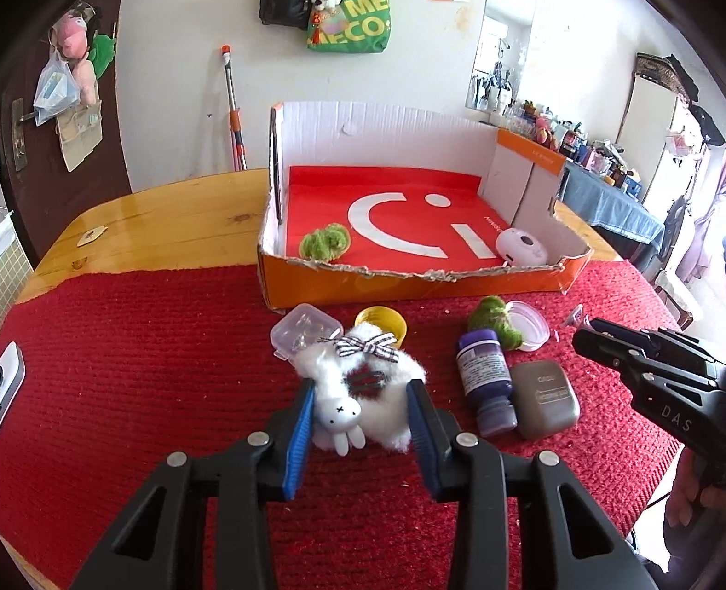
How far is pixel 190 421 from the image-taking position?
0.380 feet

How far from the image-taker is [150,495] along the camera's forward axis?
0.042 meters

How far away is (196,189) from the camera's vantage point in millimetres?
316

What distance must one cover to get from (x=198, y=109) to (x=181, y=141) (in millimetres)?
159

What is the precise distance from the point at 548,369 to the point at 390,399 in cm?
10.3

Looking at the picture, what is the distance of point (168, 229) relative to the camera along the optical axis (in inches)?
9.60

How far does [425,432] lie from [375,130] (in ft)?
1.109

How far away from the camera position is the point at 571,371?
16.2 centimetres

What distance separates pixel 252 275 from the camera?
0.650ft

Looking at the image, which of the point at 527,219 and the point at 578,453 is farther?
the point at 527,219

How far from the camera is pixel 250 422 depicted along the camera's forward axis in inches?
4.82

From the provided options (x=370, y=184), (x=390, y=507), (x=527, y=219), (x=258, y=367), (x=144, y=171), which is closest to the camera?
(x=390, y=507)

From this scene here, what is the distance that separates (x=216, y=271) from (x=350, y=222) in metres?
0.132

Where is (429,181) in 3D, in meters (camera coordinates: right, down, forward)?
(0.089, -0.153, 0.347)

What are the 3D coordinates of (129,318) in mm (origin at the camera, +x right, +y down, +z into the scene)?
(-175, 14, 155)

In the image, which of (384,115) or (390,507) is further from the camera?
(384,115)

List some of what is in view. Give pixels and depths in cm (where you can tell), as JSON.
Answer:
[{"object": "clear plastic case", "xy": [304, 328]}, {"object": "white fluffy bunny toy", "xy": [362, 392], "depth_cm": 11.8}, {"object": "yellow cap", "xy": [381, 321]}]

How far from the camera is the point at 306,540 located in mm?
85
